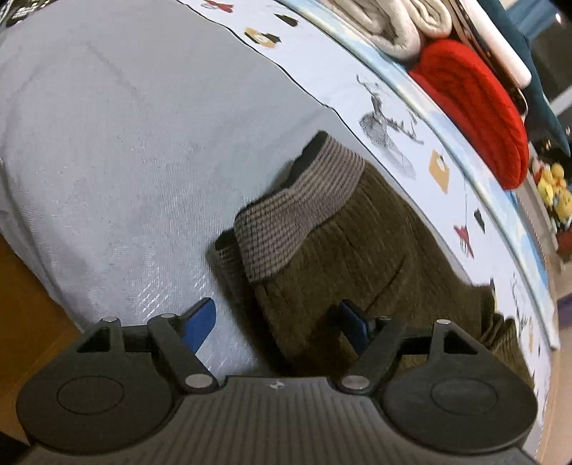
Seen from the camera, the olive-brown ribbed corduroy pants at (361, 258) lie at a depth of 7.2 inches.
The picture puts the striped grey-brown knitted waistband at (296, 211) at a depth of 6.2 inches.
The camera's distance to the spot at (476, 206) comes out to 20.0 inches.
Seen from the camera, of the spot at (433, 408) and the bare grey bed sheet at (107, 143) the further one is the bare grey bed sheet at (107, 143).
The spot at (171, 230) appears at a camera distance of 6.8 inches.
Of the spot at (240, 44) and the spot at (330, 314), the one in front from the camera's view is the spot at (330, 314).
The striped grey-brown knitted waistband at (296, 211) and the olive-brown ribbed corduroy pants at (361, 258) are 2.4 inches apart.
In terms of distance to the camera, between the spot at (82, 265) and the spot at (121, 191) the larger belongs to the spot at (121, 191).
